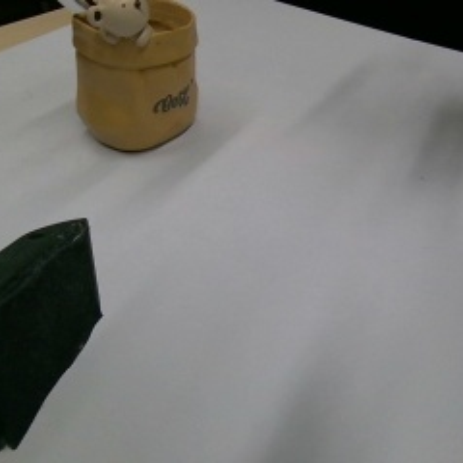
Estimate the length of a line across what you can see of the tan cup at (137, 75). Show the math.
Real span ≈ 7.3 cm
Edges: (77, 79), (193, 72)
Span in the image = √((193 - 77)² + (79 - 72)²) = 116 px
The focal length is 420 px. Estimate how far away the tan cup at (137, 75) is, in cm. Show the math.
Distance = focal length × real span / span in the image = 420 × 7.3 / 116 = 26.4 cm
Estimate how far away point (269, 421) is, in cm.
16.9
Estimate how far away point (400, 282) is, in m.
0.230
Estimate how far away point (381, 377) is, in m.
0.189
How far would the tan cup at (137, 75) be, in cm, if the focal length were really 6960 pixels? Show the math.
Distance = focal length × real span / span in the image = 6960 × 7.3 / 116 = 438.0 cm
